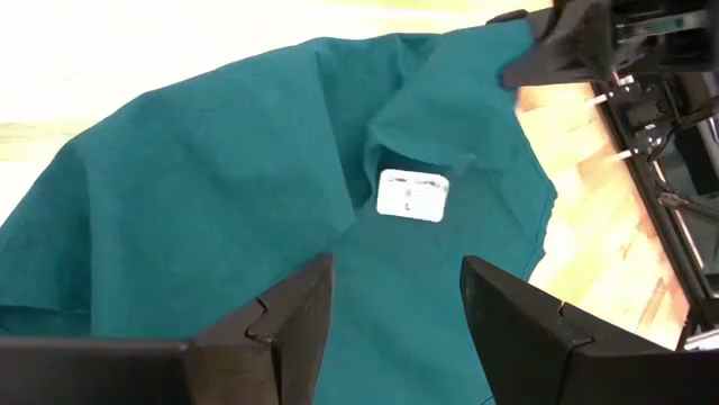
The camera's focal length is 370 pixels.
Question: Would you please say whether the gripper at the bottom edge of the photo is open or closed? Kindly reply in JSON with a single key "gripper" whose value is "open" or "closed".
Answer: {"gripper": "open"}

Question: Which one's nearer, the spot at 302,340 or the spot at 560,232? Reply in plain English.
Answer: Between the spot at 302,340 and the spot at 560,232, the one more in the foreground is the spot at 302,340.

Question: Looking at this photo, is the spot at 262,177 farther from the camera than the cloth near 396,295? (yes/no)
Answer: no

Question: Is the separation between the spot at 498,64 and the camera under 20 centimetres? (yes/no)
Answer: no

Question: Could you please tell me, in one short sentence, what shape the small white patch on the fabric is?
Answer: It is a rectangle with rounded corners.

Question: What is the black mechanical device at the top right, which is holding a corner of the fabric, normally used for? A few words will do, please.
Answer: Gripping and moving objects

